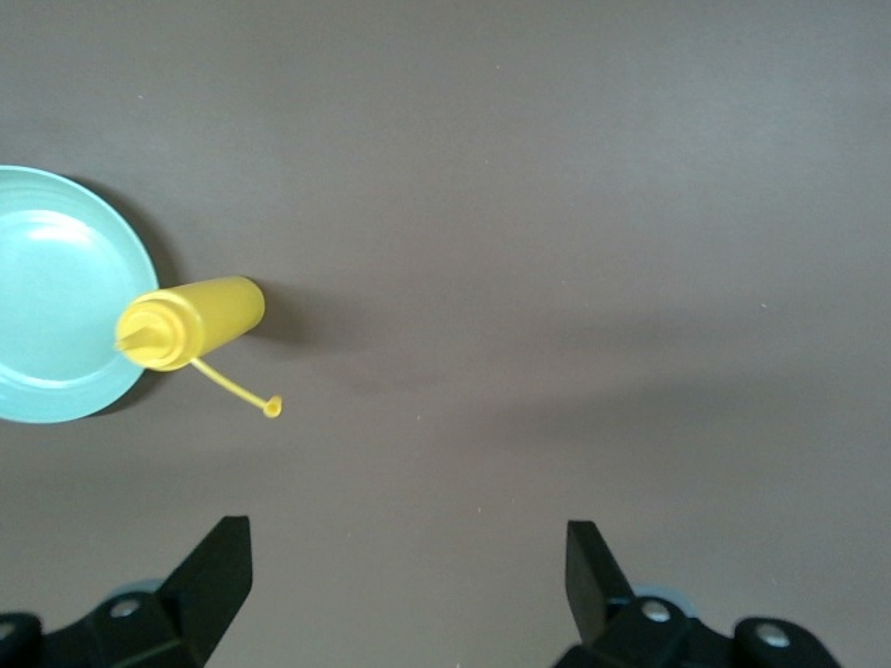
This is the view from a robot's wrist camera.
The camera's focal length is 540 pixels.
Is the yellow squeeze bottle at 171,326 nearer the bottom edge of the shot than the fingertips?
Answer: nope
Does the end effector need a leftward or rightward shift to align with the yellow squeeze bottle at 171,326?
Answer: left
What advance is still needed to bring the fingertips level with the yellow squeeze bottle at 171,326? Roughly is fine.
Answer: 14cm
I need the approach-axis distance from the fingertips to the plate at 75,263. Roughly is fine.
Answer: 27cm
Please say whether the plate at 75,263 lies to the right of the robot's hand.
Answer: nope
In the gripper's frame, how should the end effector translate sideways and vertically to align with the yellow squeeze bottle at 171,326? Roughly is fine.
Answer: 14cm to the left, 5cm up
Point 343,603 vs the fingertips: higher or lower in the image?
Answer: lower
